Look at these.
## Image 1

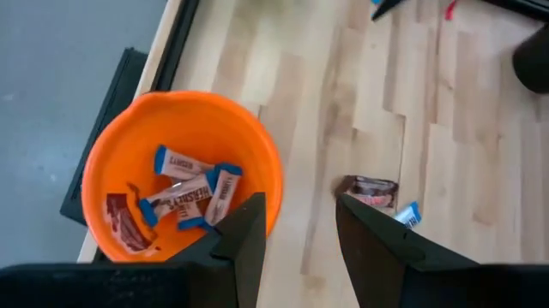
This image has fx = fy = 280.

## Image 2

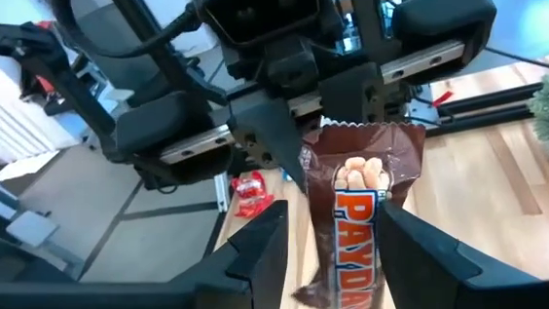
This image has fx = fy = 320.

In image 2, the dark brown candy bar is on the right.
